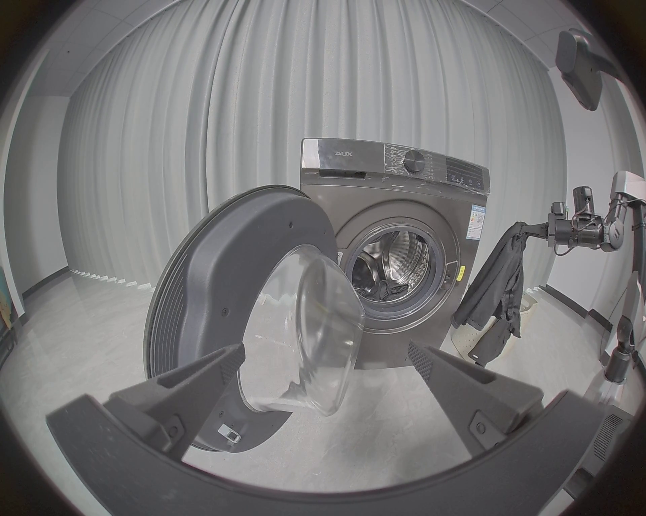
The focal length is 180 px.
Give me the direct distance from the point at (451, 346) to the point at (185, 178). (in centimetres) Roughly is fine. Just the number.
184
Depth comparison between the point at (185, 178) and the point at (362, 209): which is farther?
point at (185, 178)
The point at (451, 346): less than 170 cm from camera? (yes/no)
yes
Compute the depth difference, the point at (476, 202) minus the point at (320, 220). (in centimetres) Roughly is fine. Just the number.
11
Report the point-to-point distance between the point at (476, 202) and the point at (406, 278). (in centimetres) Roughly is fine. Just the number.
43
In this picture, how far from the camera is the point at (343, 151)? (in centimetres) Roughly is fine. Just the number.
41
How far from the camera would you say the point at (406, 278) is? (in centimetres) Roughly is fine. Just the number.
74
